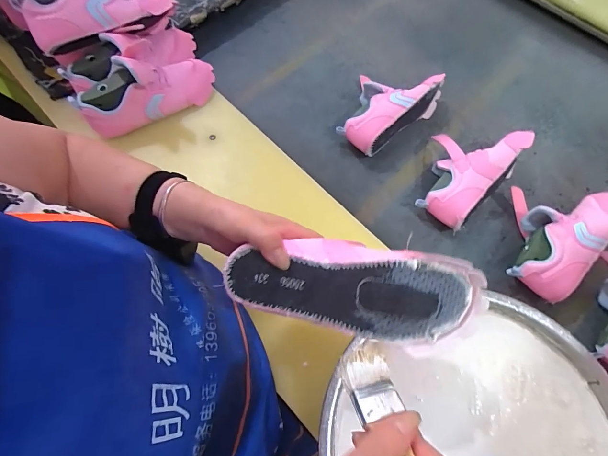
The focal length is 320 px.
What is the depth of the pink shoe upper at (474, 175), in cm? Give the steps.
Edges: (431, 137), (534, 137)
True size ≈ 18.7 cm
Apparent size = 534 - 431 = 103 px
Distance = focal length × true size / apparent size = 320 × 18.7 / 103 = 58.1 cm
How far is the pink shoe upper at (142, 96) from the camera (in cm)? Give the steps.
Edges: (80, 112), (210, 64)
True size ≈ 24.4 cm
Apparent size = √((210 - 80)² + (112 - 64)²) = 139 px
Distance = focal length × true size / apparent size = 320 × 24.4 / 139 = 56.2 cm
